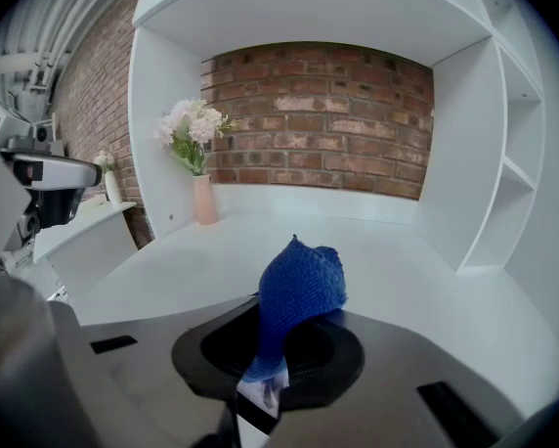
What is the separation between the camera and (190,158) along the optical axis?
27.6 centimetres

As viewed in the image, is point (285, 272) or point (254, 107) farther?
point (254, 107)

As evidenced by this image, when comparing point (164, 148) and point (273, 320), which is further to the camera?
point (164, 148)

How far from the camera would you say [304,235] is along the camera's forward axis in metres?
0.342

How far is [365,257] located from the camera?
269mm

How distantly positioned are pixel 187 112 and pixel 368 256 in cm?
44.6

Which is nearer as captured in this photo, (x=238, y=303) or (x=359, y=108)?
(x=238, y=303)

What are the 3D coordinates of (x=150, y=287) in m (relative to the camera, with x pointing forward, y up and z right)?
(0.181, -0.103, -0.210)

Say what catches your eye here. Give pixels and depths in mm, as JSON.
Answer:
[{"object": "blue cloth", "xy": [300, 284], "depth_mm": 76}, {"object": "brick wall", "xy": [320, 126], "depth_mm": 406}]

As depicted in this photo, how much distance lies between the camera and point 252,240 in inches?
12.50

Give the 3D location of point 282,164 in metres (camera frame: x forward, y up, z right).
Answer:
(0.478, 0.199, 0.012)

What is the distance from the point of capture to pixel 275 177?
0.501m

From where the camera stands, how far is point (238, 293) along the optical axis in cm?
19.2

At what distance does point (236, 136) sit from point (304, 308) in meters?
0.542

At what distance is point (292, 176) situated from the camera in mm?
490

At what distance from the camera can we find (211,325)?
5.8cm

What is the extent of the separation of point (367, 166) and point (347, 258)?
0.342m

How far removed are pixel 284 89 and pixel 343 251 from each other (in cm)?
49.3
